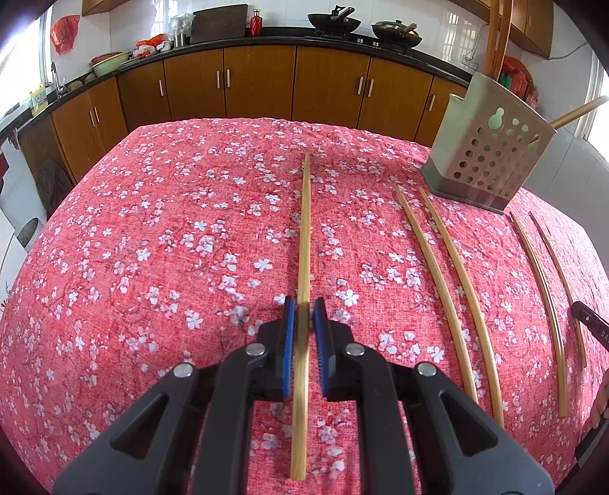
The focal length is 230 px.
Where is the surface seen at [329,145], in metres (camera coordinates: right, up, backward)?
(0.030, 0.121, -0.254)

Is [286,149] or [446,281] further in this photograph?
[286,149]

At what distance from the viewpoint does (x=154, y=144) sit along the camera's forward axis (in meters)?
0.24

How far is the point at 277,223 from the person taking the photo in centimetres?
16.9

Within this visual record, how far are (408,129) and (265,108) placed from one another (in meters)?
0.84

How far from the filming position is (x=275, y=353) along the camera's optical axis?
0.243 ft

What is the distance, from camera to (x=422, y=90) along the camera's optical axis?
3.122ft

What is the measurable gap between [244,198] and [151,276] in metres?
0.10

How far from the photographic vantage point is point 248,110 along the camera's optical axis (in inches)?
43.97

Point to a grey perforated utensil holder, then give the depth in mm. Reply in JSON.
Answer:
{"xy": [491, 152], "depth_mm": 164}

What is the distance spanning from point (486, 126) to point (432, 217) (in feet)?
0.36

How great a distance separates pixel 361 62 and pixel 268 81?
489mm

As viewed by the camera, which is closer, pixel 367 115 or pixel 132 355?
pixel 132 355

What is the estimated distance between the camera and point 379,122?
1154 mm

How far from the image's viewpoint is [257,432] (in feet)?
0.28

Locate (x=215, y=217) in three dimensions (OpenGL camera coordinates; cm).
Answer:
(-6.7, 2.4, -16.7)

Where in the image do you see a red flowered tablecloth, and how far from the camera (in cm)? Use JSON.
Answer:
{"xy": [152, 247], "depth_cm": 14.4}

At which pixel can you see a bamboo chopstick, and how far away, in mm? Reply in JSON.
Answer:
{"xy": [305, 243], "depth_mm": 153}

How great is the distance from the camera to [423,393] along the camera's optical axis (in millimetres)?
52

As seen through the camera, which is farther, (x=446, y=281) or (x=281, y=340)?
(x=446, y=281)
